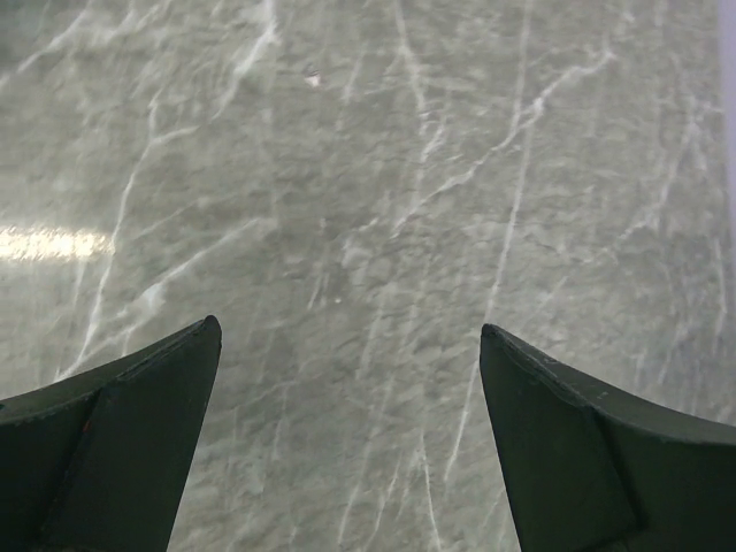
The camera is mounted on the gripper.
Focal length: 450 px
Q1. What distance is the spot at [328, 67] from the camera at (cm)? Tell me briefly.
A1. Close to 32.7 centimetres.

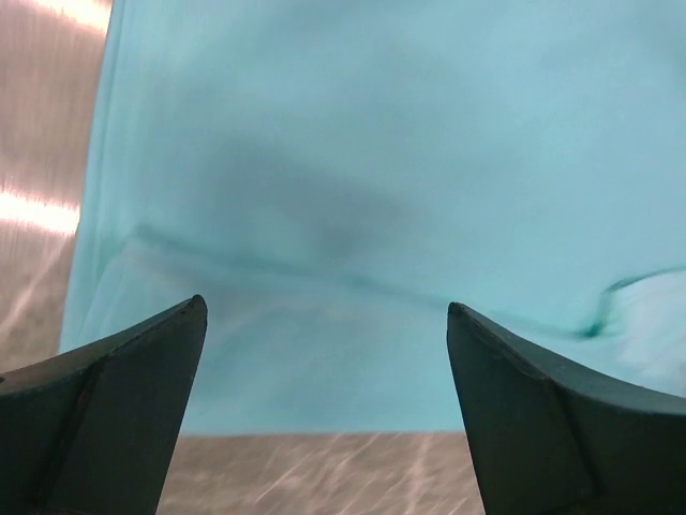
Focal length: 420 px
Q2. What distance is the spot at [348, 347] from the camera at (cm)? Tell me briefly.
A2. Close to 25.8 centimetres.

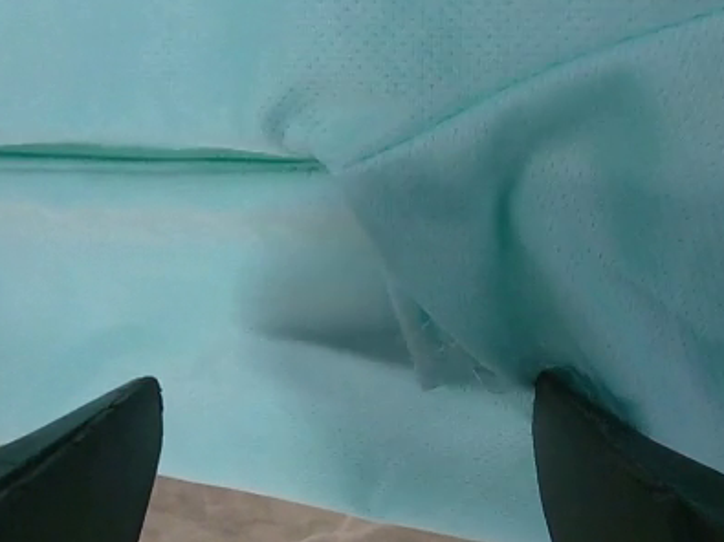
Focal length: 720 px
Q3. What distance is the spot at [561, 238] from the camera at (cm)? Tell me briefly.
A3. Close to 12.7 centimetres.

